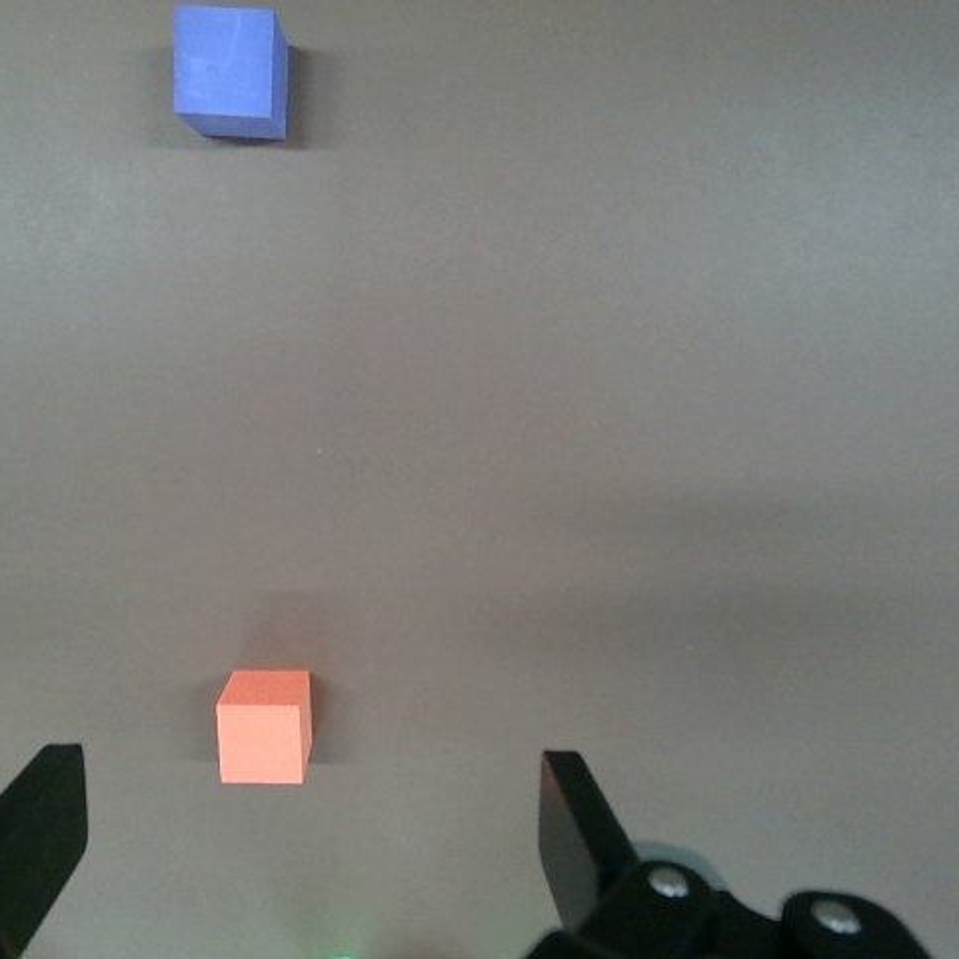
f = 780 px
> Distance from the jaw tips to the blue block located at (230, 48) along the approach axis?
33 centimetres forward.
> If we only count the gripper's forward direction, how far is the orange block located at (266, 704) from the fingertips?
That'd be 38 centimetres.
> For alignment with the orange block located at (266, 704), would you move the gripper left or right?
That's left.
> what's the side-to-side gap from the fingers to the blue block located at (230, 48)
It's 7 centimetres left.
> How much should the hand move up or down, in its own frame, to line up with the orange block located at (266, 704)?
Move 15 centimetres down.
